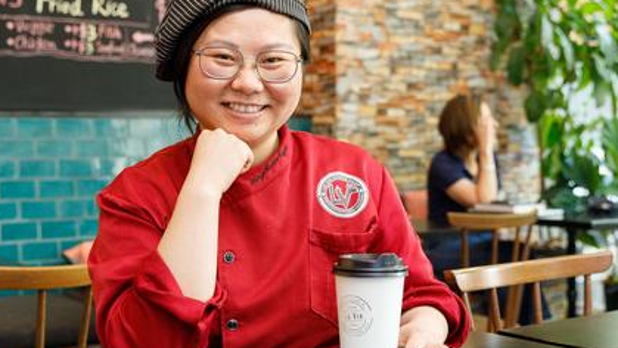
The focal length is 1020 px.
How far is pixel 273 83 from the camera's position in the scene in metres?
1.50

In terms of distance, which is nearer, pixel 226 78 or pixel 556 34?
pixel 226 78

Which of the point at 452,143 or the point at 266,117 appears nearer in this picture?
the point at 266,117

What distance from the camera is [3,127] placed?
487 centimetres

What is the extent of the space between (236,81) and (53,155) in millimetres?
3715

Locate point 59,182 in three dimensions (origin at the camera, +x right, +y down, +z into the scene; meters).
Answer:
(-1.23, 0.04, 5.03)

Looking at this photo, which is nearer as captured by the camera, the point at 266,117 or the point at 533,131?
the point at 266,117

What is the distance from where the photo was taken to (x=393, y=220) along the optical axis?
64.1 inches

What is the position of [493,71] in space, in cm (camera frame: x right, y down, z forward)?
(116, -64, 639)

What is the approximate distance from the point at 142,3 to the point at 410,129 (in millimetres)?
1756

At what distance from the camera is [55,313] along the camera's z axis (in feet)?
14.5

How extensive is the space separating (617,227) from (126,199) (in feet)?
12.6

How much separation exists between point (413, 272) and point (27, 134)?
12.1 feet

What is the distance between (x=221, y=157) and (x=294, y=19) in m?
0.25

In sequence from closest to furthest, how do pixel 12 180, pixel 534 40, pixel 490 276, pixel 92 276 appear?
pixel 92 276 < pixel 490 276 < pixel 12 180 < pixel 534 40

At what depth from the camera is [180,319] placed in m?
1.31

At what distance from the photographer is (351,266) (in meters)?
1.20

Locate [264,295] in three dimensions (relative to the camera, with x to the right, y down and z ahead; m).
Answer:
(-0.06, 0.18, 1.48)

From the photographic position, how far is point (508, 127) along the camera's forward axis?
661 centimetres

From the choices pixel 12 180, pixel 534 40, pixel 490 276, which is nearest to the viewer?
pixel 490 276

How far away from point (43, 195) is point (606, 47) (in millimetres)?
3485

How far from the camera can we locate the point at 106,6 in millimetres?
5272

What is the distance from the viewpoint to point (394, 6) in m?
6.01
